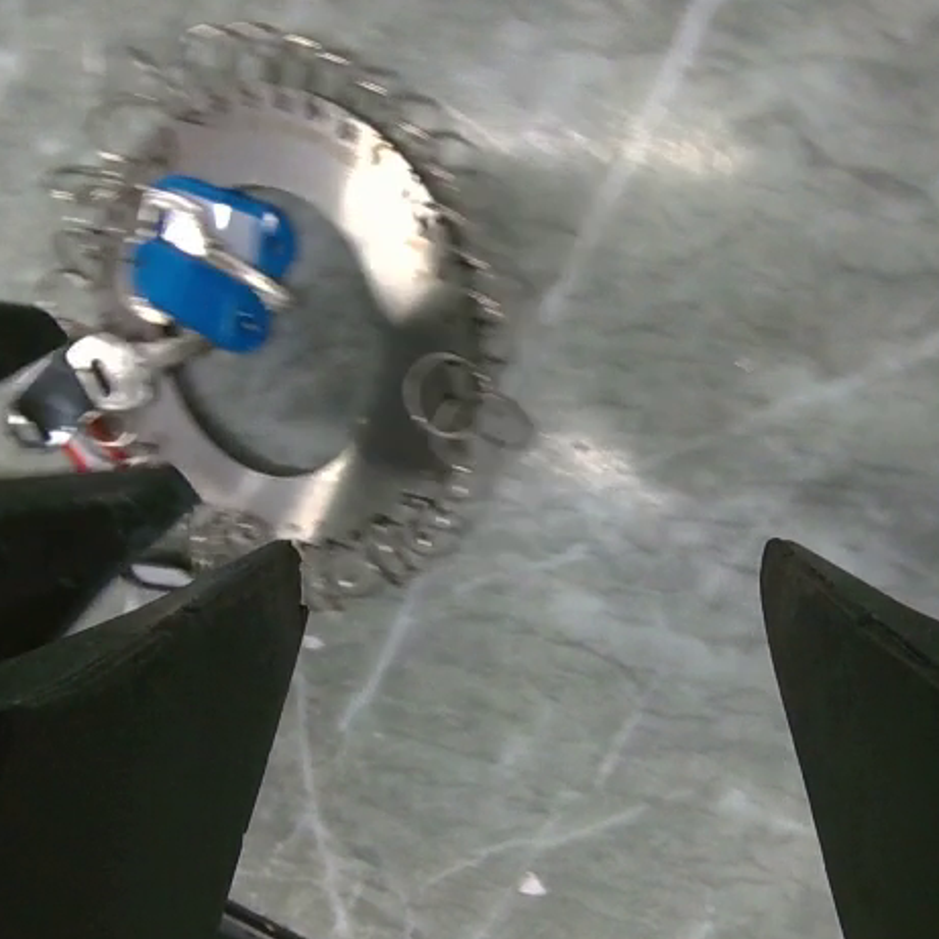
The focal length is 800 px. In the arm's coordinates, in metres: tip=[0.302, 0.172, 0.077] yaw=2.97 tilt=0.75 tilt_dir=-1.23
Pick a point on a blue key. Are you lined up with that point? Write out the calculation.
Blue key: at (204, 300)
Spot straight below the gripper: (643, 477)
Error right in the picture: about -0.134 m
Error up in the picture: about 0.044 m
Picture right, in the arm's axes = (cos(yaw), sin(yaw)) = (cos(2.97), sin(2.97)) = (-0.985, 0.171)
Picture up, in the arm's axes = (-sin(yaw), cos(yaw)) = (-0.171, -0.985)
Move = error right * picture right + error up * picture up = -0.134 * (-0.985, 0.171) + 0.044 * (-0.171, -0.985) = (0.124, -0.066) m
New position = tip + move = (0.302, 0.172) + (0.124, -0.066) = (0.426, 0.106) m
Length of the move = sqrt(0.124^2 + (-0.066)^2) = 0.140 m
Lined up (within 0.02 m)? 0.140 >= 0.02, so no
